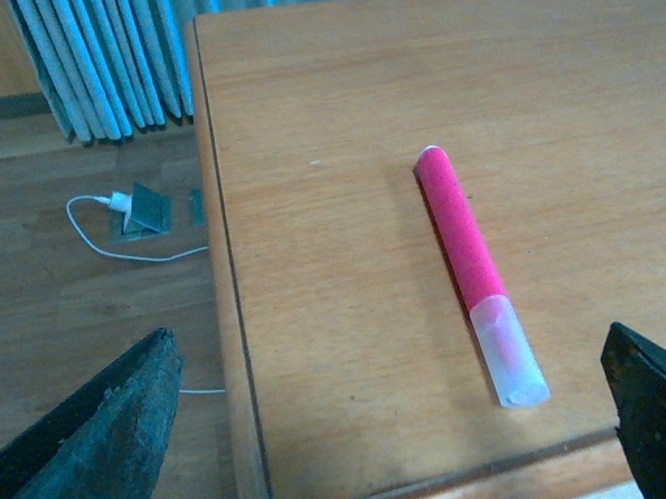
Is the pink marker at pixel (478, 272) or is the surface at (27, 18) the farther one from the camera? the surface at (27, 18)
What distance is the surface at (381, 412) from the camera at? around 17 centimeters
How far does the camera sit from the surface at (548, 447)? around 16 centimeters
